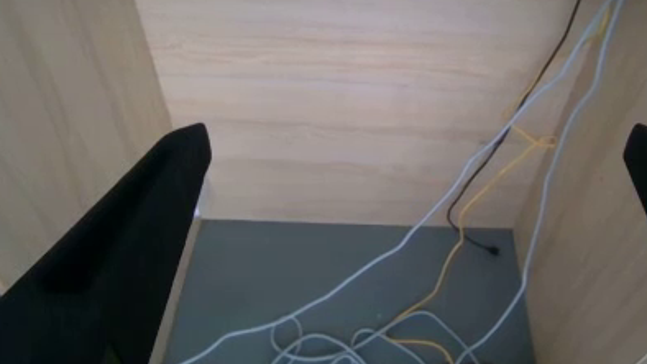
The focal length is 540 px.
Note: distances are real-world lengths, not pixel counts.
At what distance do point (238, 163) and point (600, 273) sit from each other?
2.359 ft

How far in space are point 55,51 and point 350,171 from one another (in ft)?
2.04

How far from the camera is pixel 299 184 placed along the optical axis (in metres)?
1.21

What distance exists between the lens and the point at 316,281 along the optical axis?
1223 millimetres

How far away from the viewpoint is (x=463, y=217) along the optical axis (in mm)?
1253

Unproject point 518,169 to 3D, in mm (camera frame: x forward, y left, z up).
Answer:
(1119, -408, 24)

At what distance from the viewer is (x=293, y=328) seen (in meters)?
1.16

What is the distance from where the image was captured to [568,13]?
84.3 cm

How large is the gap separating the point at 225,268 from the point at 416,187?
1.476ft

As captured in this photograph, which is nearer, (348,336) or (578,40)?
(578,40)

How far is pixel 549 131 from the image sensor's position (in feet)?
3.37

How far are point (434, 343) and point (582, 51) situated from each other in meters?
0.64

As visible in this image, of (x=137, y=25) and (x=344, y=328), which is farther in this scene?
(x=344, y=328)

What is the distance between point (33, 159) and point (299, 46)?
45.0cm

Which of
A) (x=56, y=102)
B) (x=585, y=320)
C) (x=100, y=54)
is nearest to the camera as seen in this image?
(x=56, y=102)

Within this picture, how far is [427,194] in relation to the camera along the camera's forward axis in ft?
3.96

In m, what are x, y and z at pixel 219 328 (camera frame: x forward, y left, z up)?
(1.167, 0.205, -0.298)

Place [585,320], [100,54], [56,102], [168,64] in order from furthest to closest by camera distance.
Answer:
1. [168,64]
2. [585,320]
3. [100,54]
4. [56,102]

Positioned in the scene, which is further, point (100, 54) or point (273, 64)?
point (273, 64)

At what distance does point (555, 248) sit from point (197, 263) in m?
0.75

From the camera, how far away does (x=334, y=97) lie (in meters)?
1.02

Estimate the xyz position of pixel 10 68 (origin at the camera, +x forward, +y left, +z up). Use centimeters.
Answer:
(61.3, 32.2, 11.9)

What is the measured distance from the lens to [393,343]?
3.719ft
